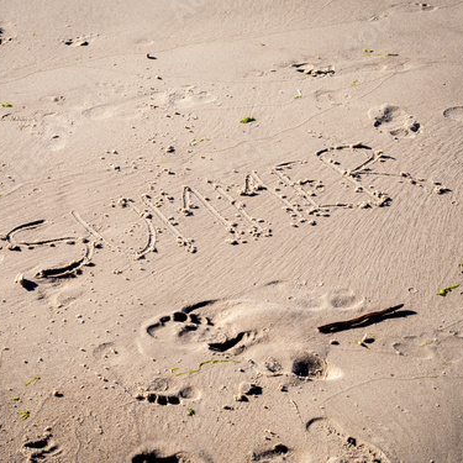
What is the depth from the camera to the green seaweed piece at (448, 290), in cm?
343.4
